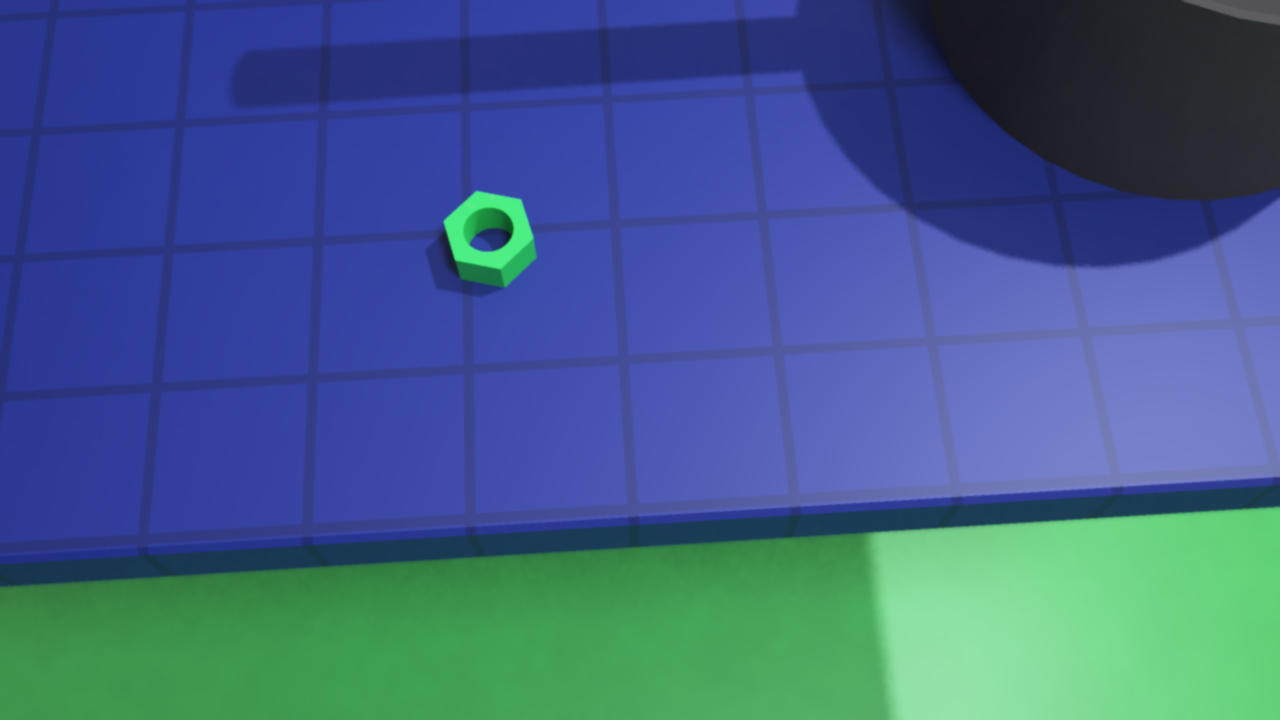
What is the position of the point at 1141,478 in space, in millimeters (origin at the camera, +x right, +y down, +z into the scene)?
(153, 36, 401)

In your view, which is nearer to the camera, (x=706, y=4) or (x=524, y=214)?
(x=524, y=214)

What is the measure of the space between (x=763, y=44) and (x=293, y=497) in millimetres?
223

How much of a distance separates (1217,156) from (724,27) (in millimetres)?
170

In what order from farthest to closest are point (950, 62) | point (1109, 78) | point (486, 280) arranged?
point (950, 62)
point (486, 280)
point (1109, 78)

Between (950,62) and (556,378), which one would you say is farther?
(950,62)

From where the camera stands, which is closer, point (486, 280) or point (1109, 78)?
point (1109, 78)

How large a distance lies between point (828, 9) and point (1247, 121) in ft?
0.486

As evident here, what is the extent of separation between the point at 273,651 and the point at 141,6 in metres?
0.723

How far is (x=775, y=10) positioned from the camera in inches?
18.54

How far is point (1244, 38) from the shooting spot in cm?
35.9

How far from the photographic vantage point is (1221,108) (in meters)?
0.389

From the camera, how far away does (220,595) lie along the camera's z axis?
3.618 ft

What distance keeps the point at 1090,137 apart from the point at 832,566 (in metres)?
0.729

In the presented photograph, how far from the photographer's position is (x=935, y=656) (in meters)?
1.079

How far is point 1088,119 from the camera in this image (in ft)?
1.365

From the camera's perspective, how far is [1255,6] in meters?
0.465

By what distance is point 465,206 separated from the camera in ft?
1.392

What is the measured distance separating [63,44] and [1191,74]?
375 mm

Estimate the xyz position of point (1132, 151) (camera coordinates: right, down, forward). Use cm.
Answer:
(15.7, -6.7, 42.0)

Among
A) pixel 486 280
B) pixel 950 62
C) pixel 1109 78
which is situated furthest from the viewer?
pixel 950 62

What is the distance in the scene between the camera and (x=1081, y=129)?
0.422 m

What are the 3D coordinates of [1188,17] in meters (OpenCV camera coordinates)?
(0.150, -0.093, 0.359)
